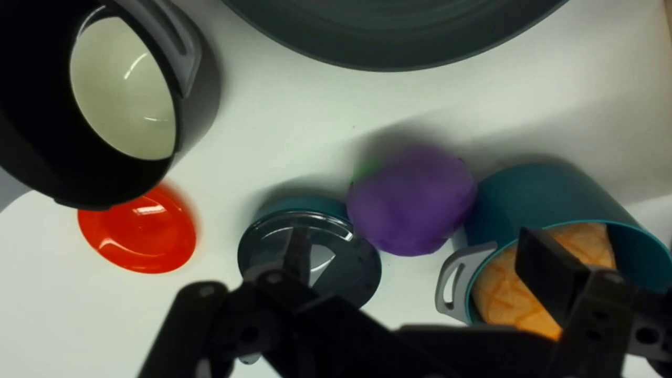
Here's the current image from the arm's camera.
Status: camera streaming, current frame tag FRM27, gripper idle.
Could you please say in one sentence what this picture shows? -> It shows several colourful items, including a dark pot, a teal pot and a purple rounded object, on a white surface, with dark gripper parts at the bottom edge.
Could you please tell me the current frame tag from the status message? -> The frame tag is FRM27.
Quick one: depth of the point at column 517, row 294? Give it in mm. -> ~206 millimeters
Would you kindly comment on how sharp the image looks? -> The image looks somewhat soft and slightly blurry.
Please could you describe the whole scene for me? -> A white surface holds a dark pot with a pale interior at the upper left, a small red dish below it, and part of a large dark round item at the top. A purple rounded object sits near the middle between a dark, shiny round item and a teal pot containing something orange with a crisscross pattern. Black gripper parts reach in from the bottom of the view.
